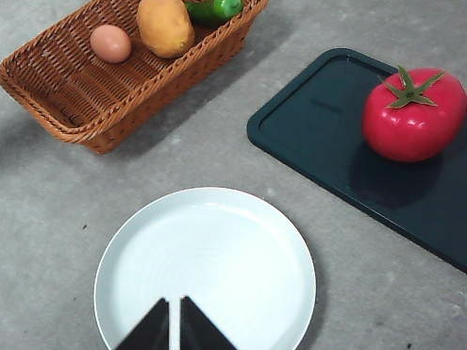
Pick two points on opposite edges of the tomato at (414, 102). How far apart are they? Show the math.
True span ≈ 8.1 cm
Edge pixels: (411, 161), (416, 68)
Apparent span = √((416 - 411)² + (161 - 68)²) = 93 px
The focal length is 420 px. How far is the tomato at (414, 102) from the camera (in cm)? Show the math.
Depth = focal length · true span / apparent span = 420 · 8.1 / 93 = 36.6 cm
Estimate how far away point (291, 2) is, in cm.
56.0
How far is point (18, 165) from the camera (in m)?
0.504
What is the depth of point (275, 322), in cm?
34.1
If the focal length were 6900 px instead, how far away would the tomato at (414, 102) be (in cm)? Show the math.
Depth = focal length · true span / apparent span = 6900 · 8.1 / 93 = 601.0 cm
